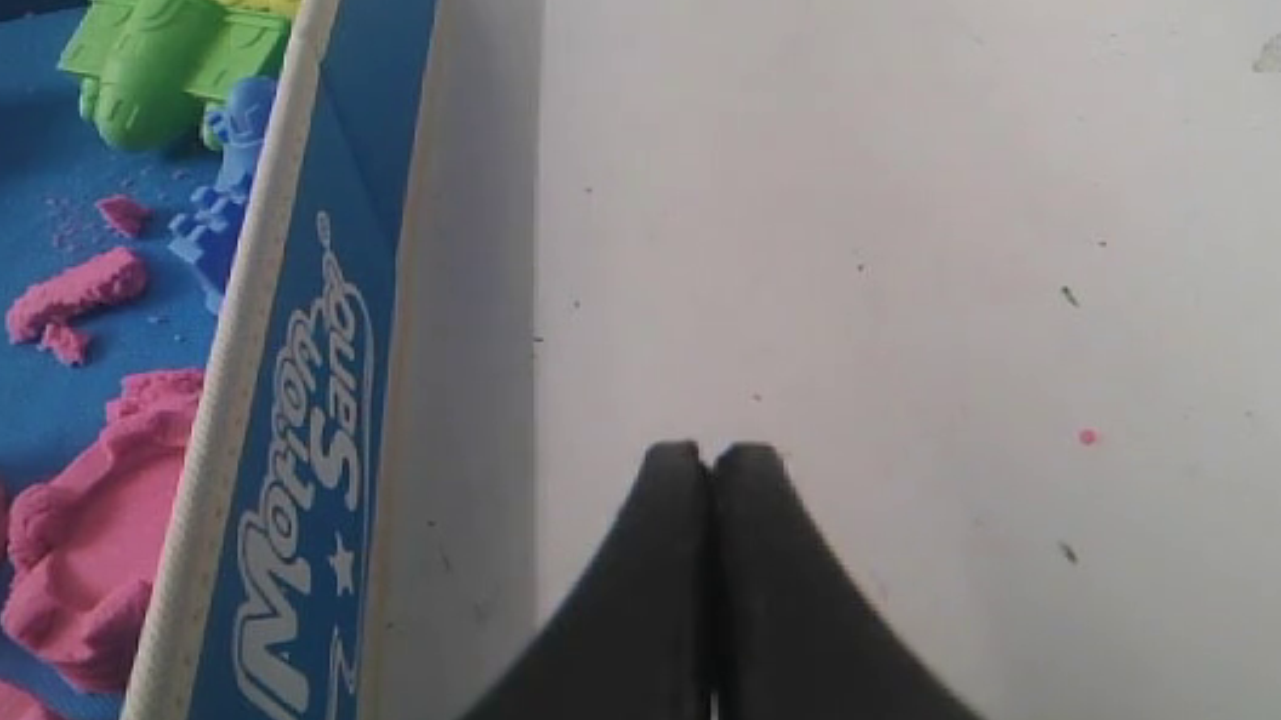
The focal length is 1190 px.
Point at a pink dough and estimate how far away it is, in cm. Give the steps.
Pixel: (86, 532)
Opposite edges: (53, 664), (118, 398)
Apparent size = √((118 - 53)² + (664 - 398)²) = 274 px
True size ≈ 7.4 cm
Depth = focal length × true size / apparent size = 1190 × 7.4 / 274 = 32.1 cm
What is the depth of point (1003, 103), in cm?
38.0
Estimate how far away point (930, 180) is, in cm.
35.8
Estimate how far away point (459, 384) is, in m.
0.326
